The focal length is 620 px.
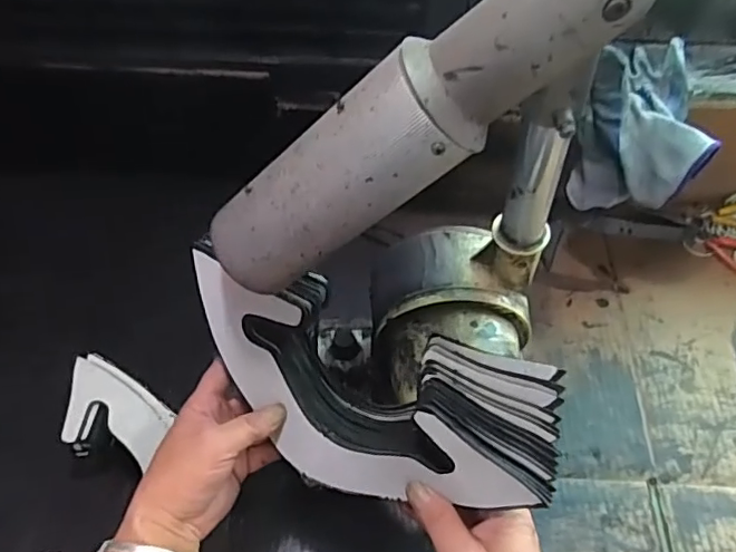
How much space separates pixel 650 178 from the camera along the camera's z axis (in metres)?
0.592

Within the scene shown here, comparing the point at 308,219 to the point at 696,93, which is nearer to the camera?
the point at 308,219

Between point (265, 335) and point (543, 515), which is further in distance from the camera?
point (543, 515)

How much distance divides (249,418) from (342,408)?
6.9cm

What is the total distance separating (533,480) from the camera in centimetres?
35.4

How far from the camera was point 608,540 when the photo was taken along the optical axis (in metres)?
0.548

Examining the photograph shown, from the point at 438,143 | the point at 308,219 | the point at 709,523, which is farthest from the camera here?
the point at 709,523

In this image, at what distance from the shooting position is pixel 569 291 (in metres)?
0.711

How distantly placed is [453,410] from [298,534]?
268 mm

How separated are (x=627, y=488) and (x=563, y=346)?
15.8 centimetres

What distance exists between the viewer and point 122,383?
1.872 feet

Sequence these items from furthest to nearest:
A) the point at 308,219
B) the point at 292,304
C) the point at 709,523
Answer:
the point at 709,523
the point at 292,304
the point at 308,219

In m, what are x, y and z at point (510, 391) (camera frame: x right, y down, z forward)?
(0.086, 0.070, 0.372)

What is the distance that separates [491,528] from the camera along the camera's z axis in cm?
37.4

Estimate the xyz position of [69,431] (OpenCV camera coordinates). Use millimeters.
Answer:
(-265, 138, 549)

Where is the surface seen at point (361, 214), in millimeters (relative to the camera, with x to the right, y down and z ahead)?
(-3, -33, 336)

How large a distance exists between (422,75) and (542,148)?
0.377 feet

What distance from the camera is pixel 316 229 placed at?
1.133ft

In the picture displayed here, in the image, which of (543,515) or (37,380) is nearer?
(543,515)

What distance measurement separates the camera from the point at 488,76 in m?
0.282

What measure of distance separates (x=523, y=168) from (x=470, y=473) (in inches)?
7.49

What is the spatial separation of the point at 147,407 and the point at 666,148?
53.2 cm

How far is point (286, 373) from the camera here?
0.440 m
